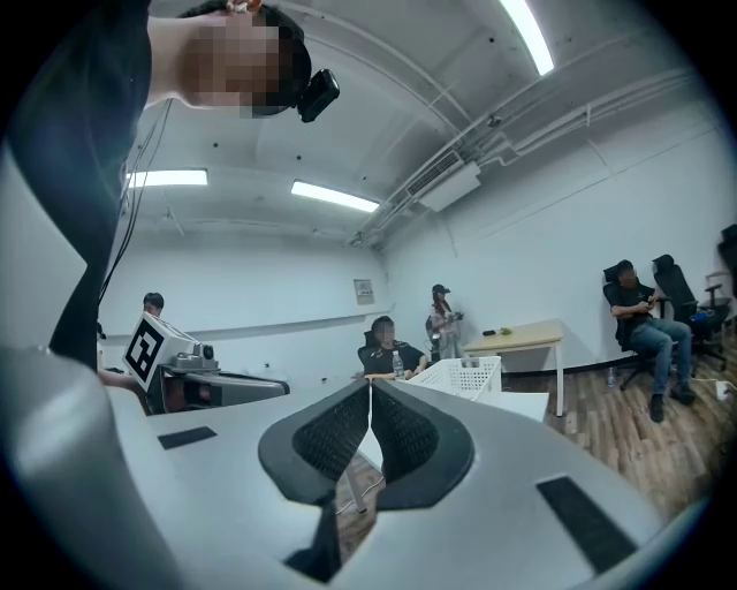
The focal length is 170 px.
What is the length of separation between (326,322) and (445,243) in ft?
8.242

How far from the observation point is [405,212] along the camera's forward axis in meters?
3.043

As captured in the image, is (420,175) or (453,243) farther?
(453,243)

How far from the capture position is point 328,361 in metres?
2.946

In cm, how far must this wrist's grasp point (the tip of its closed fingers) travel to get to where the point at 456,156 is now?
255.6

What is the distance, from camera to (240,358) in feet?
7.224

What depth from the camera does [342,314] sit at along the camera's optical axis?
3.291 metres

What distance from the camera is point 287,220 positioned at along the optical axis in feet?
8.989

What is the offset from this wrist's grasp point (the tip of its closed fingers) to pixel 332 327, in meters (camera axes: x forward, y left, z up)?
(3.034, 0.680, -0.577)

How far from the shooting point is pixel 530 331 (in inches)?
57.79

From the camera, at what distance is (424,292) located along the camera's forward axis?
3205mm

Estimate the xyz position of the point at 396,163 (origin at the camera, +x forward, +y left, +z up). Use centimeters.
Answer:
(223.5, -40.5, 195.1)

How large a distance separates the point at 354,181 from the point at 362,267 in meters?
1.788

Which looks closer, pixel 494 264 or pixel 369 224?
pixel 494 264

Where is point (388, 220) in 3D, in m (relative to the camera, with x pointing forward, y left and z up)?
(3.065, -0.352, 1.346)

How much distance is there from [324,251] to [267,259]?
109.2cm

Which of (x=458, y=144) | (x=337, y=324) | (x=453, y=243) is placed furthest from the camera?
(x=337, y=324)

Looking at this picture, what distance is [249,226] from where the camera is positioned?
8.398 ft

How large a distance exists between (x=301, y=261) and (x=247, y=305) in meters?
1.234

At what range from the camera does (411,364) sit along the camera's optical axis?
5.065ft

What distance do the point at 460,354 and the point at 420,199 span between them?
2.335 meters

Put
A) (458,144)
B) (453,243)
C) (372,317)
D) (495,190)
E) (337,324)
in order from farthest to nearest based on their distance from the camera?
(372,317) → (337,324) → (453,243) → (495,190) → (458,144)

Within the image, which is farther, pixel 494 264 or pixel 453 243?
pixel 453 243

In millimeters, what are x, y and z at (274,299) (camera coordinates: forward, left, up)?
(2693, 1578, -89)

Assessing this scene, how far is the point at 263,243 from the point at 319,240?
3.589 ft

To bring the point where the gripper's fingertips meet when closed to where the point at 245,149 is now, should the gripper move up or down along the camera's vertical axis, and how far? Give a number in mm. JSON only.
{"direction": "up", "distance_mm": 1747}

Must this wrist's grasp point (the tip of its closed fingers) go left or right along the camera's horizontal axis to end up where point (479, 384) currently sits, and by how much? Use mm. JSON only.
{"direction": "right", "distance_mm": 439}
